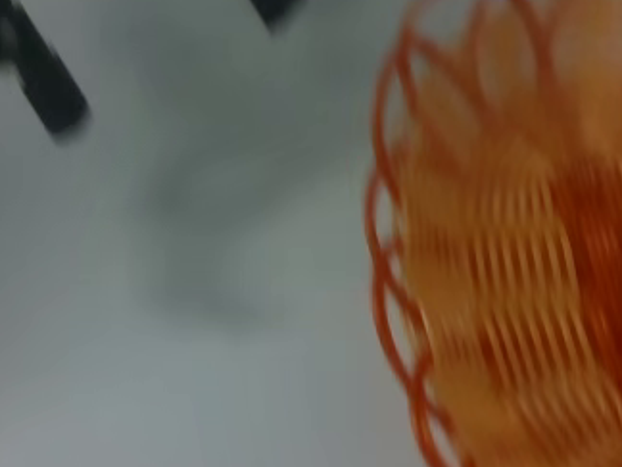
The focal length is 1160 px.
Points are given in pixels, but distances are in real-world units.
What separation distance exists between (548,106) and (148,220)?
122 mm

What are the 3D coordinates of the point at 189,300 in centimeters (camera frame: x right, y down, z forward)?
(-3.5, 1.9, 33.4)

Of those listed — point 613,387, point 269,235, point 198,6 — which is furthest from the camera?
point 198,6

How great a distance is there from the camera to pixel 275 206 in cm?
34.4

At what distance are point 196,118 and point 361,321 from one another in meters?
0.09

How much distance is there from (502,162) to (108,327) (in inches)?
4.77

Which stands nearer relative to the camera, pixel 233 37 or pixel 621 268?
pixel 621 268

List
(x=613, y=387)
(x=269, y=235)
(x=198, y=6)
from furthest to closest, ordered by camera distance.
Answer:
(x=198, y=6), (x=269, y=235), (x=613, y=387)

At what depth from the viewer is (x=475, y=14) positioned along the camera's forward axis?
0.32 metres

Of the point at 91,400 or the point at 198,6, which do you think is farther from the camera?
the point at 198,6

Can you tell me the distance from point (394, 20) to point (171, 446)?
152 mm

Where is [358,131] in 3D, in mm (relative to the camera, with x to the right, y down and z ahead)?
(14, -31, 352)

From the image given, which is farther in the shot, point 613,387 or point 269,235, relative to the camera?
point 269,235

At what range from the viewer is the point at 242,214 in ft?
1.13

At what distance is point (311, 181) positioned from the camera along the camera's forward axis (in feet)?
1.14

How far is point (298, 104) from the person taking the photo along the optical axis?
36.1 cm

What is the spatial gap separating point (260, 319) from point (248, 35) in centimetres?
10.3

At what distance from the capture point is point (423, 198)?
30.6 centimetres

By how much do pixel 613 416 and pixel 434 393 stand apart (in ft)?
0.17

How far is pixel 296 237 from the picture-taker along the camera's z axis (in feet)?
1.11

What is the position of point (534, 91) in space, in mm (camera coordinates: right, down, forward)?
(63, -40, 327)

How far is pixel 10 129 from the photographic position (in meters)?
0.38

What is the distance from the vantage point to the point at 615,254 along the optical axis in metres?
0.31
